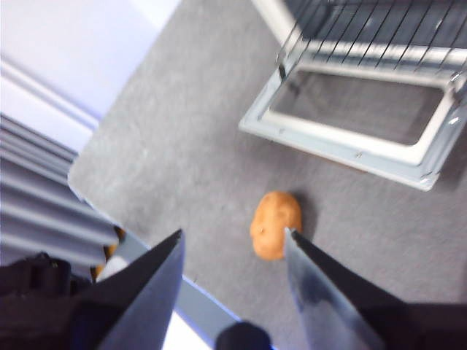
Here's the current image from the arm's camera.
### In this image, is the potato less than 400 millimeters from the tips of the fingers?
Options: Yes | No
Yes

